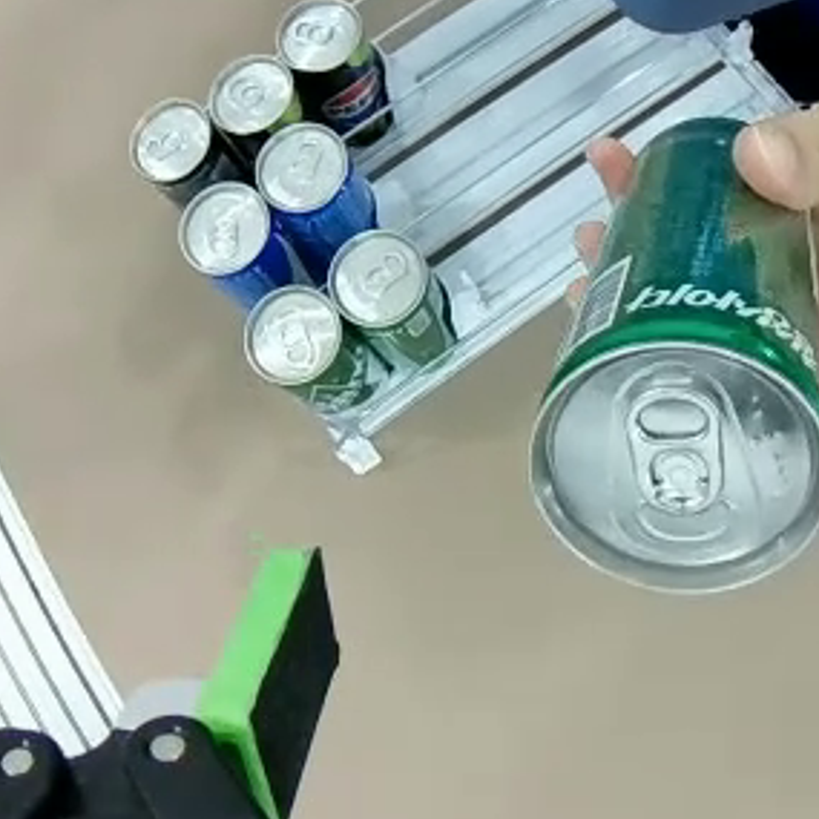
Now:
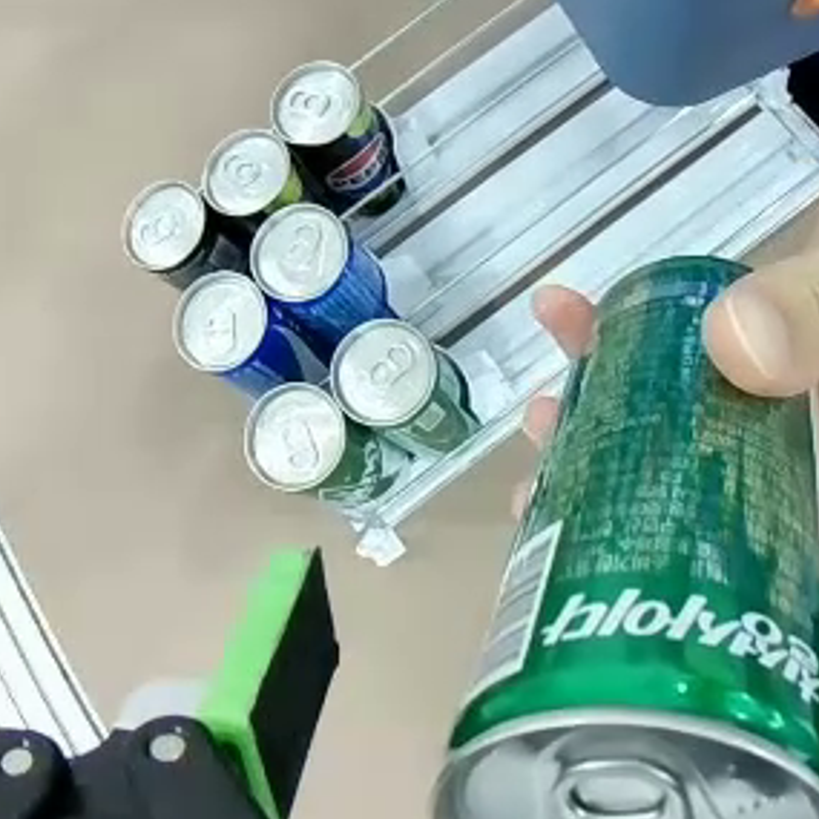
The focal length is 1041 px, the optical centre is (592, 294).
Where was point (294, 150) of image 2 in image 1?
[296, 77]
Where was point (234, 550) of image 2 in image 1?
[216, 458]
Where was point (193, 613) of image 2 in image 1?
[175, 519]
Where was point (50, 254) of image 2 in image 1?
[45, 176]
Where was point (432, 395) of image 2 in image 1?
[421, 301]
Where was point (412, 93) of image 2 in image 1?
[404, 32]
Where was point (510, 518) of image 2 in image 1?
[481, 431]
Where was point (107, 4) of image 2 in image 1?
out of view
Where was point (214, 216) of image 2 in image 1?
[218, 135]
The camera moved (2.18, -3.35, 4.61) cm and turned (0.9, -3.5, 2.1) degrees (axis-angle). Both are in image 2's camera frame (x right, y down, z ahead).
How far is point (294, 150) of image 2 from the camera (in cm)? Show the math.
Match in image 1: (296, 77)
Lens distortion: too large to triangulate
Depth by eye ~ 55.3 cm
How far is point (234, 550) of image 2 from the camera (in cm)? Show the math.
Match in image 1: (216, 458)
Lens distortion: too large to triangulate
Depth by eye ~ 60.6 cm
